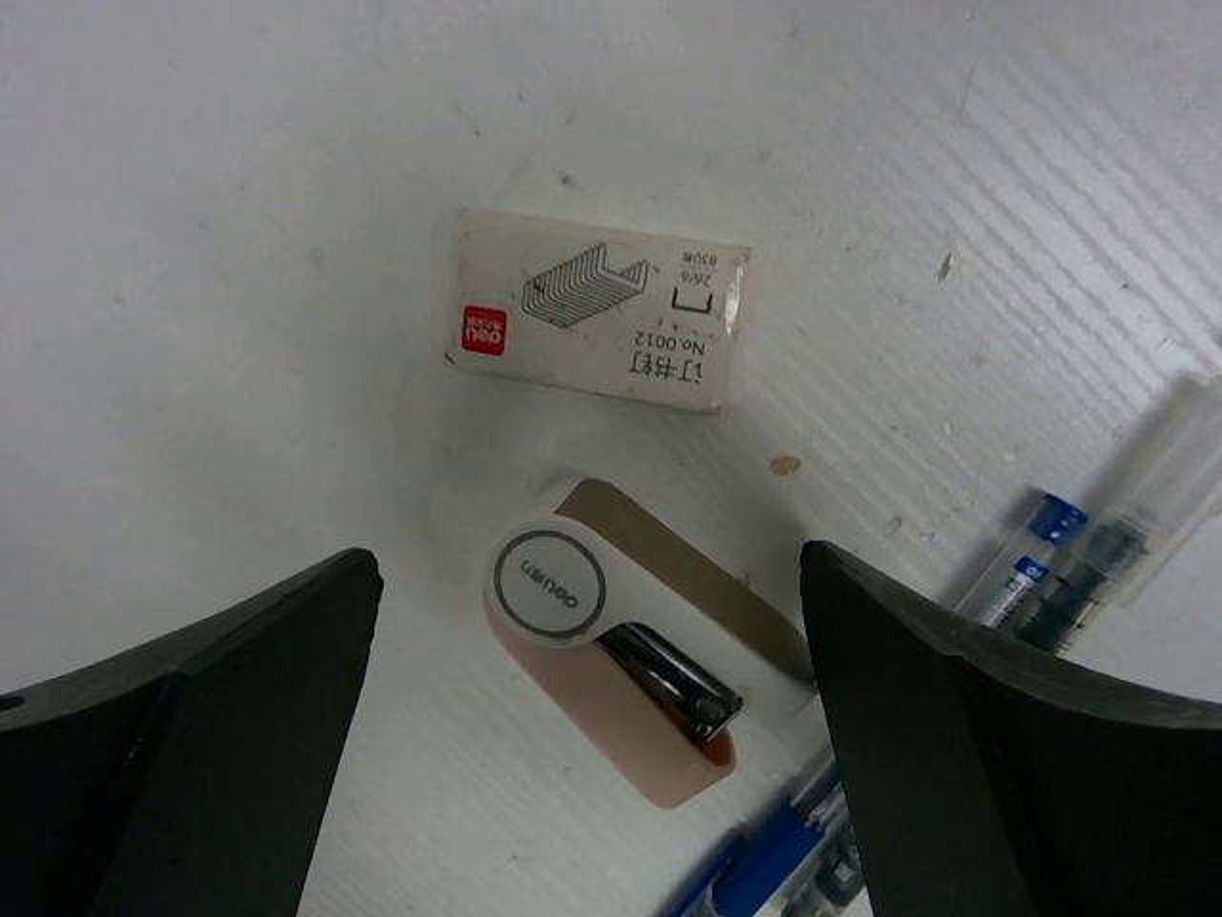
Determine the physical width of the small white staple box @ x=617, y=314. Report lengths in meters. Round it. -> 0.03 m
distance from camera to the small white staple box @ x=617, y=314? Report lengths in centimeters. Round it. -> Its depth is about 14 cm.
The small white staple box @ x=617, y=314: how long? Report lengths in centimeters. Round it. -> It's 5 cm long.
